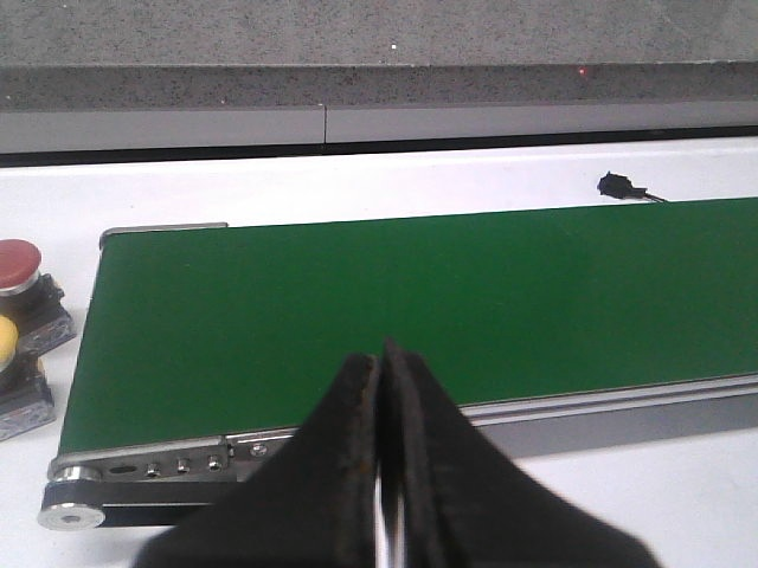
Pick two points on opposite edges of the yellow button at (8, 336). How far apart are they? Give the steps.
Actual size: about 2.2 cm
Opposite edges: (8, 320), (8, 359)
Size in the image = 359 - 320 = 39 px
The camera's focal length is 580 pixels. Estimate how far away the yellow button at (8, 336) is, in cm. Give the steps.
Depth = focal length * actual size / size in the image = 580 * 2.2 / 39 = 32.7 cm
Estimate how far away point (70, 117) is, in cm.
49.8
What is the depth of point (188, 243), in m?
0.374
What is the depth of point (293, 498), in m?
0.067
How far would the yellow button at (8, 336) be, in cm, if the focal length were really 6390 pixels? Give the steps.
Depth = focal length * actual size / size in the image = 6390 * 2.2 / 39 = 360.5 cm
